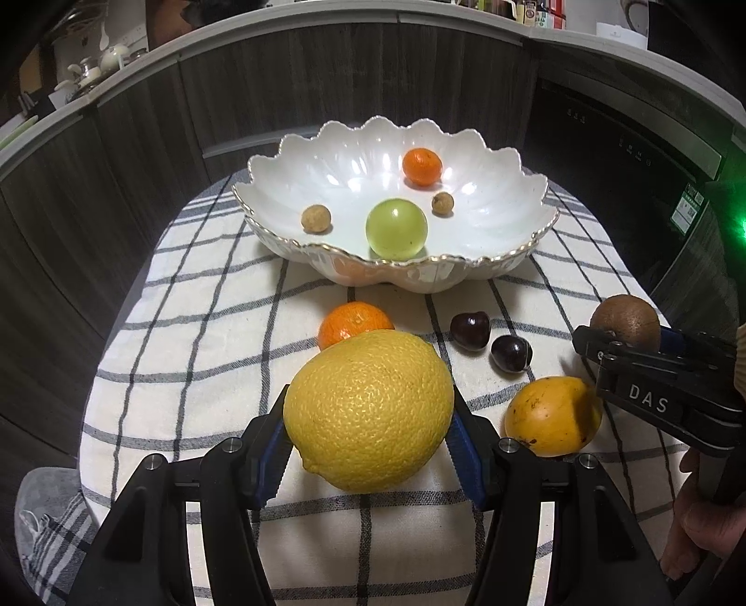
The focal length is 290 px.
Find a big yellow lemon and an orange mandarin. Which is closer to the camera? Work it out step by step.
Big yellow lemon: pixel (369, 410), depth ≈ 7.4 cm
Orange mandarin: pixel (355, 320), depth ≈ 16.3 cm
Depths: 7.4 < 16.3
Closer: big yellow lemon
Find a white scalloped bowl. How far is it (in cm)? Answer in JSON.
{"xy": [504, 210], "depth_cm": 25.6}
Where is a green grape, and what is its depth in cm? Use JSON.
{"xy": [397, 229], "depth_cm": 19.9}
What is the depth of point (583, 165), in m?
0.47
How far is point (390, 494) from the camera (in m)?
0.13
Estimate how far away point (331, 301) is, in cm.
21.7
